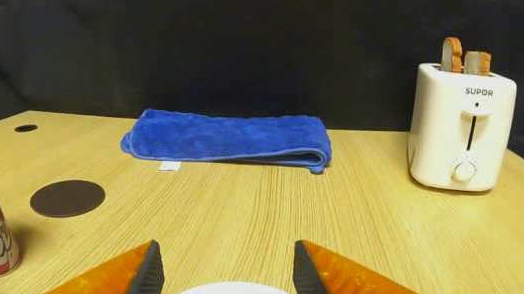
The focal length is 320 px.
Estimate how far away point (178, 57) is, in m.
0.55
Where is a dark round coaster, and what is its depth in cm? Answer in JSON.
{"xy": [67, 198], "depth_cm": 33.8}
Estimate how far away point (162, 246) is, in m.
0.26
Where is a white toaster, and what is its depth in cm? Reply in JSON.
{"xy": [463, 108], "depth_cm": 27.3}
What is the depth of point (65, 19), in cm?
57.9
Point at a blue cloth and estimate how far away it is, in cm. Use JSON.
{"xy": [174, 135], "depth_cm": 47.2}
